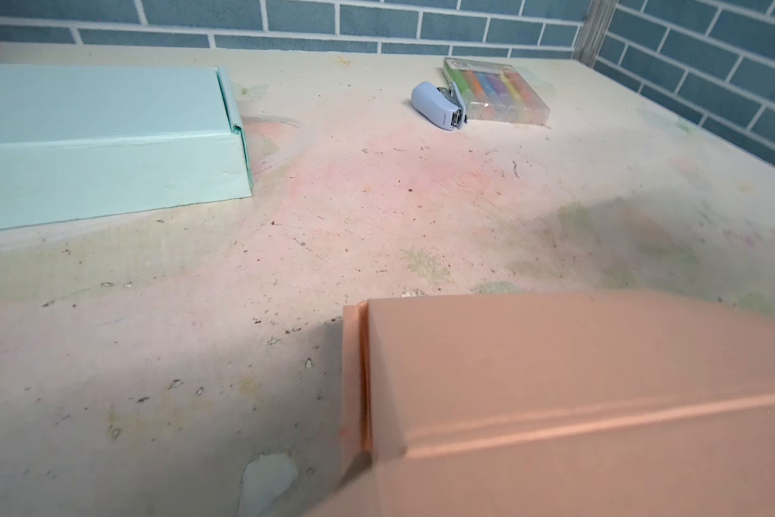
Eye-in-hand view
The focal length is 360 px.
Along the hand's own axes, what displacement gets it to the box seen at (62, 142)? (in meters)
0.193 left, then 0.054 up, then 0.133 forward
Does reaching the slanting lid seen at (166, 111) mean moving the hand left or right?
left
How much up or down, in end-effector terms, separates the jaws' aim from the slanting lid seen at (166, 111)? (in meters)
0.063 up
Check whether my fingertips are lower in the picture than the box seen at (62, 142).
yes
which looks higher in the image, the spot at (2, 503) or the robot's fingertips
the robot's fingertips
